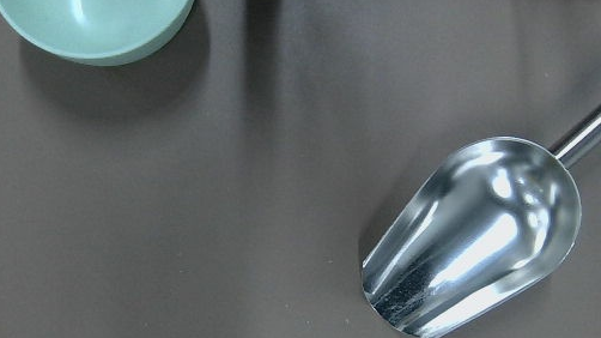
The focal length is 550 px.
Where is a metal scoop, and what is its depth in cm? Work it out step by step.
Pixel: (490, 224)
Edges: (499, 138), (566, 254)
Size in the image = sqrt((566 - 499)**2 + (254 - 138)**2) = 134 px
True size ~ 8.5 cm
Distance from the camera = focal length * true size / size in the image = 550 * 8.5 / 134 = 34.9 cm
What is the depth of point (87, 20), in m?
0.39
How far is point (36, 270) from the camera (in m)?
0.39
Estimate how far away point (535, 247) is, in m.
0.36
